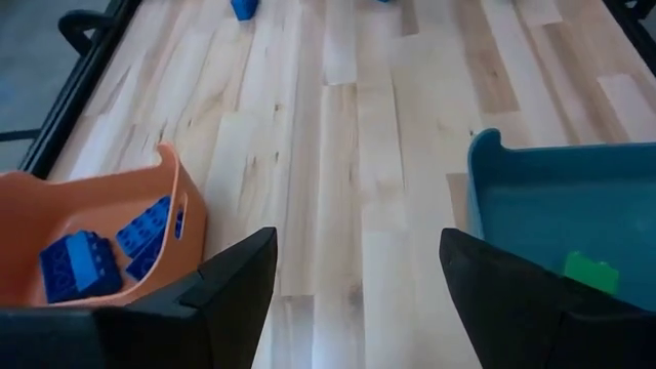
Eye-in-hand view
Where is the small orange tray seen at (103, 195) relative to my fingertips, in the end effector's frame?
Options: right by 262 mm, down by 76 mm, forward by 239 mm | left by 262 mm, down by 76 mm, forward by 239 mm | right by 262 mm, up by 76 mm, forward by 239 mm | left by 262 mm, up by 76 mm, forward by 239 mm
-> left by 262 mm, down by 76 mm, forward by 239 mm
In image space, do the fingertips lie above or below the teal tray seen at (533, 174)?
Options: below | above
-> below
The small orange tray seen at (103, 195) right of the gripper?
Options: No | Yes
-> No
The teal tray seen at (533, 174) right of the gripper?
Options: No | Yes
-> Yes
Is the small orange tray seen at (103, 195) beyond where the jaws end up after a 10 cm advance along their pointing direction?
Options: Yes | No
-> Yes
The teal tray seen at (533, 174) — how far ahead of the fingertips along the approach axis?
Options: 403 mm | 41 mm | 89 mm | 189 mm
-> 189 mm
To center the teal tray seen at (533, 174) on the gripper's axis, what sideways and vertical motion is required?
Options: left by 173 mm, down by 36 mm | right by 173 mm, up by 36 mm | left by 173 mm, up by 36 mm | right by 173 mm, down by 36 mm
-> right by 173 mm, down by 36 mm
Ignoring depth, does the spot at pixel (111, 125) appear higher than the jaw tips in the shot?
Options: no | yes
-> yes
